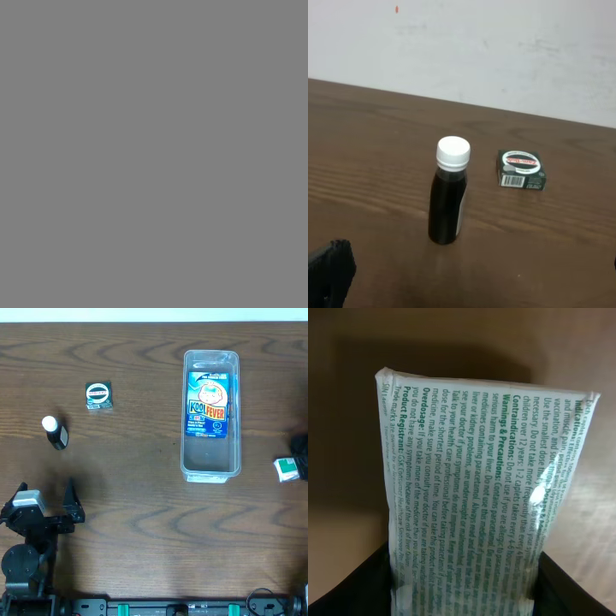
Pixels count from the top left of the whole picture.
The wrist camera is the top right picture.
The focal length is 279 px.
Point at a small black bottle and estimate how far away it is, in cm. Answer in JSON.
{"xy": [449, 201], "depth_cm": 26.3}
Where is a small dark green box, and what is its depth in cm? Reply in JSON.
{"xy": [521, 168], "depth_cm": 38.6}
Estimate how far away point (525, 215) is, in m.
0.348
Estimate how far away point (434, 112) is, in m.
0.553
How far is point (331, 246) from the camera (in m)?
0.084
